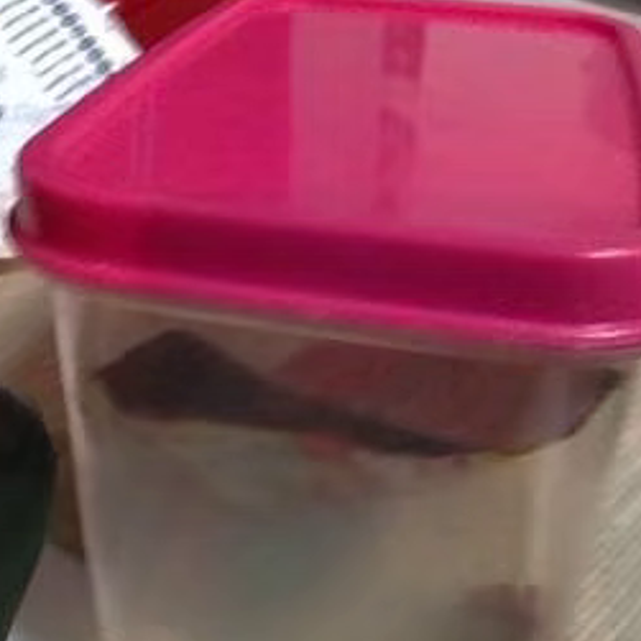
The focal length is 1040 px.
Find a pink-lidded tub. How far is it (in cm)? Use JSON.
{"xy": [356, 353], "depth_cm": 9.4}
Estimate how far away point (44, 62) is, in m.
0.279
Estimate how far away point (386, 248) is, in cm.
8.8
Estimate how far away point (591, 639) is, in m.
0.138
